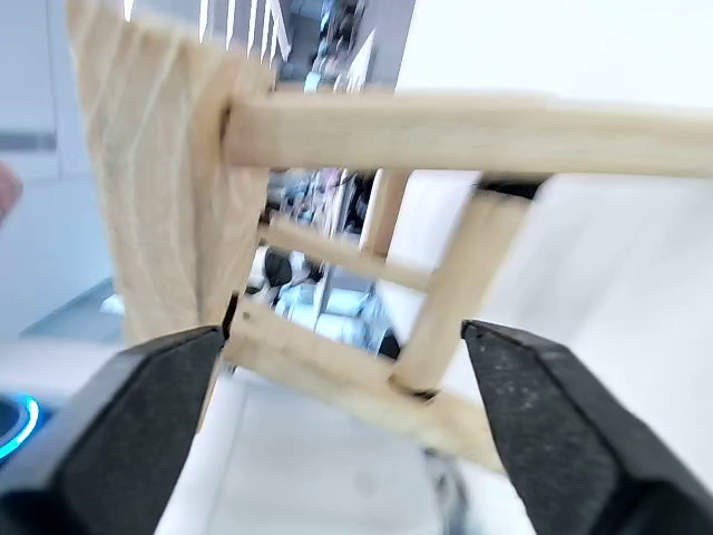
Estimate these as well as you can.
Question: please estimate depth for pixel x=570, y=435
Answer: 6.0 cm

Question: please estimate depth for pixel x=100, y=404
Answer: 5.7 cm

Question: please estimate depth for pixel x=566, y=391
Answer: 6.1 cm

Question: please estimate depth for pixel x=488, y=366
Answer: 8.8 cm

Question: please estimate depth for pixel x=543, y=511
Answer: 6.6 cm

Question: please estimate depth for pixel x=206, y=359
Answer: 9.1 cm

